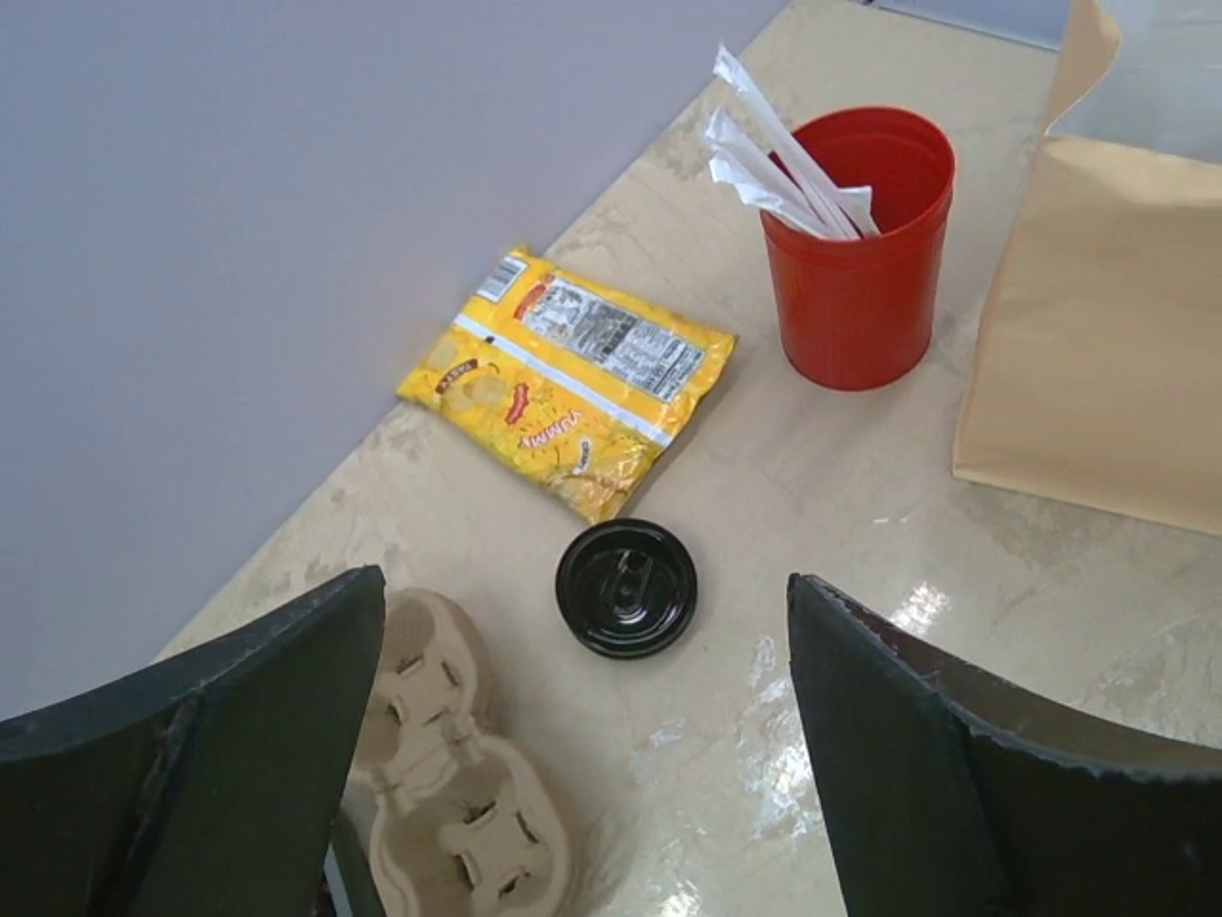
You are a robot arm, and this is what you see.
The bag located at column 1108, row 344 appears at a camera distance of thirteen inches.
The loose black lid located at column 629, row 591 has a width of four inches.
